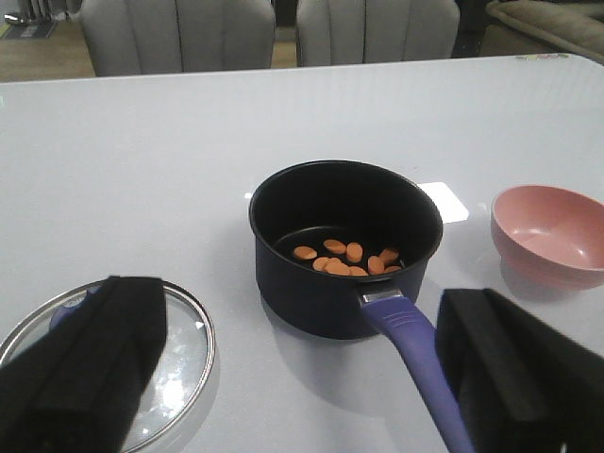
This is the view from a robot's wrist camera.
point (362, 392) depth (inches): 14.5
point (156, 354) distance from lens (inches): 3.8
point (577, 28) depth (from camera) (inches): 55.5
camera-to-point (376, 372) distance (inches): 15.0
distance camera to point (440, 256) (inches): 19.2
